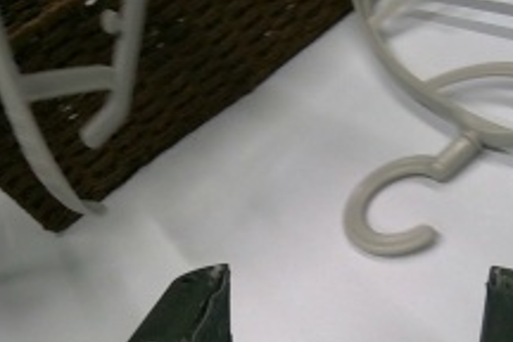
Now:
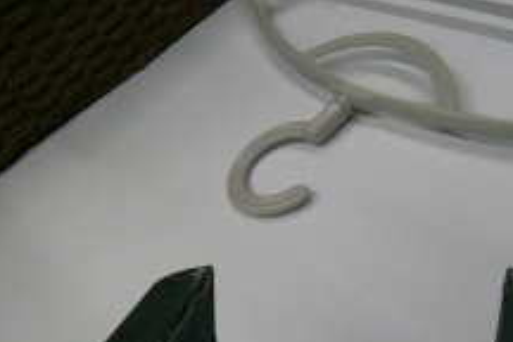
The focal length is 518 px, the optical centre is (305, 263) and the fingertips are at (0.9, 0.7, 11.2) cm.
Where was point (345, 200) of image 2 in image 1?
[474, 244]
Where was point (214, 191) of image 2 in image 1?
[330, 225]
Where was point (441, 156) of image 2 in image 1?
out of view
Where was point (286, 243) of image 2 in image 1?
[408, 287]
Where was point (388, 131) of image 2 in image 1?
out of view
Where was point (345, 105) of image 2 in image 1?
[474, 141]
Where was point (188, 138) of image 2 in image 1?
[301, 166]
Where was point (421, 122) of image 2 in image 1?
out of view
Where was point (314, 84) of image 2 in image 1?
[438, 116]
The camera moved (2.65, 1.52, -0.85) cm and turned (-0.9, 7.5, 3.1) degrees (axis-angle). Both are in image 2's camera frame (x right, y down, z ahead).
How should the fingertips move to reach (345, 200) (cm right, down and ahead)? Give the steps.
Same point in image 1: (474, 244)
Lens distortion: small
Corrected for the turn = (474, 244) rotated by (0.9, -7.5, -3.1) degrees = (400, 230)
Parallax in x = 400 − 345 = 55 px
Pixels from centre = 400 − 305 = 95 px
Depth = (focal length × move right − pixels from centre × move ahead) ÷ parallax = (518 × 2.65 − 95 × (-0.85)) ÷ 55 = (1372.7 − (-80.75)) ÷ 55 = 1453.45 ÷ 55 = 26.4 cm
Right of the camera = (x − centre x) × depth ÷ focal length = (345 − 305) × 26.4 ÷ 518 = 2.0 cm
Down from the camera = (y − centre y) × depth ÷ focal length = (200 − 263) × 26.4 ÷ 518 = -3.2 cm
From the fingertips = (right, down, depth) − fingertips = (2.0, -3.2, 26.4) − (0.9, 0.7, 11.2) = (1.1, -3.9, 15.2) cm
Between the fingers? no
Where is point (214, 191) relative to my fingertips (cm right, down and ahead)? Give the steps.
Same point in image 1: (330, 225)
Lens distortion: small
Corrected for the turn = (330, 225) rotated by (0.9, -7.5, -3.1) degrees = (260, 217)
Parallax in x = 260 − 214 = 46 px
Pixels from centre = 260 − 305 = -45 px
Depth = (focal length × move right − pixels from centre × move ahead) ÷ parallax = (518 × 2.65 − (-45) × (-0.85)) ÷ 46 = (1372.7 − 38.25) ÷ 46 = 1334.45 ÷ 46 = 29.0 cm
Right of the camera = (x − centre x) × depth ÷ focal length = (214 − 305) × 29.0 ÷ 518 = -5.1 cm
Down from the camera = (y − centre y) × depth ÷ focal length = (191 − 263) × 29.0 ÷ 518 = -4.0 cm
From the fingertips = (right, down, depth) − fingertips = (-5.1, -4.0, 29.0) − (0.9, 0.7, 11.2) = (-6.0, -4.7, 17.8) cm
Between the fingers? no
